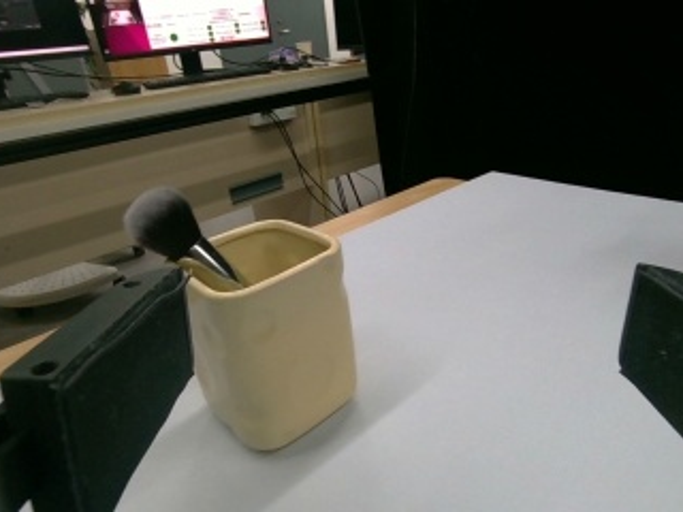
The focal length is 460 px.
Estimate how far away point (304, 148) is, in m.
1.70
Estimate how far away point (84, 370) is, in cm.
6.2
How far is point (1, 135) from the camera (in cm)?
108.9
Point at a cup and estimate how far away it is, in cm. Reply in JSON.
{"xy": [269, 327], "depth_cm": 23.3}
